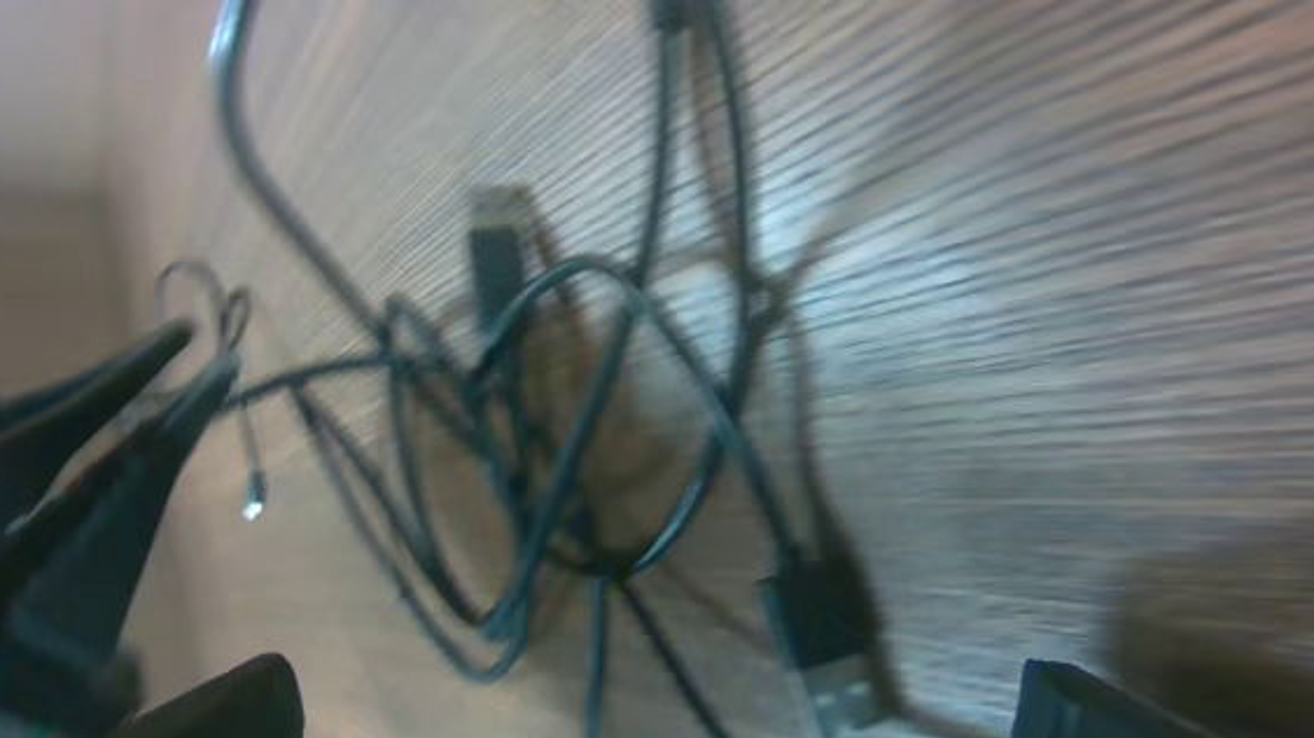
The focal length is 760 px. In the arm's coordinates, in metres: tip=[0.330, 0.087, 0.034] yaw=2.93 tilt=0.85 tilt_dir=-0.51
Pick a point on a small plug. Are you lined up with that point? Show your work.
Small plug: at (813, 594)
Spot straight below the gripper: (873, 592)
Offset right in the image ≈ -0.009 m
Offset up in the image ≈ -0.002 m
Image right, in the arm's axes = (cos(yaw), sin(yaw)) = (cos(2.93), sin(2.93)) = (-0.978, 0.210)
Image up, in the arm's axes = (-sin(yaw), cos(yaw)) = (-0.210, -0.978)
Move = offset right × image right + offset up × image up = -0.009 × (-0.978, 0.210) + (-0.002) × (-0.210, -0.978) = (0.009, 0.000) m
Goal = tip + move = (0.330, 0.087) + (0.009, 0.000) = (0.339, 0.087) m
Length of the move = √(0.009² + 0.000²) = 0.009 m
Lined up (within 0.02 m)? 0.009 < 0.02, so yes
